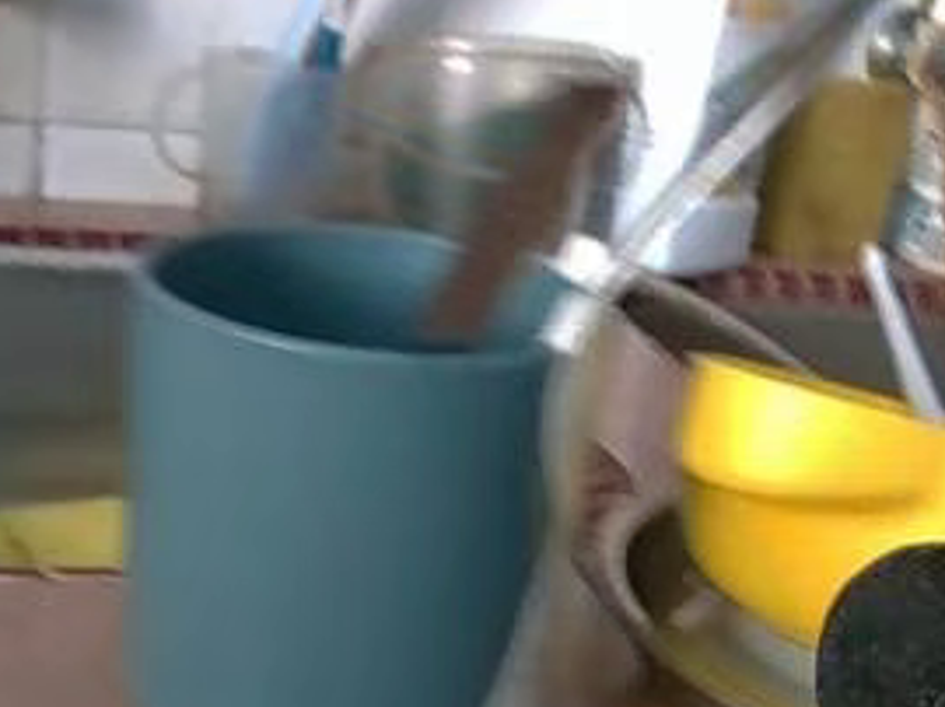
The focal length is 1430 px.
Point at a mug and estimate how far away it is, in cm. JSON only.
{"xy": [327, 533], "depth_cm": 21.4}
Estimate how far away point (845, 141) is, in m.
0.718
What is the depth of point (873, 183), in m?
0.731
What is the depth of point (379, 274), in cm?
28.0
